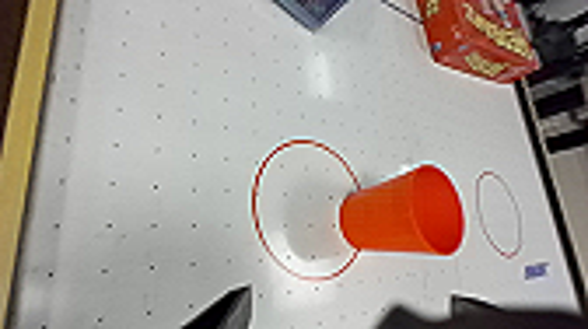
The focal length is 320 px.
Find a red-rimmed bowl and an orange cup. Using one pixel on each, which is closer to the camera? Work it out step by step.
Red-rimmed bowl: at (292, 218), depth ≈ 26.7 cm
Orange cup: at (404, 211), depth ≈ 23.1 cm
Comparison: 23.1 < 26.7
Answer: orange cup
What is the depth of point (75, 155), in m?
0.192
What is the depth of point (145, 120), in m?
0.221
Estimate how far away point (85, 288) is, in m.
0.178
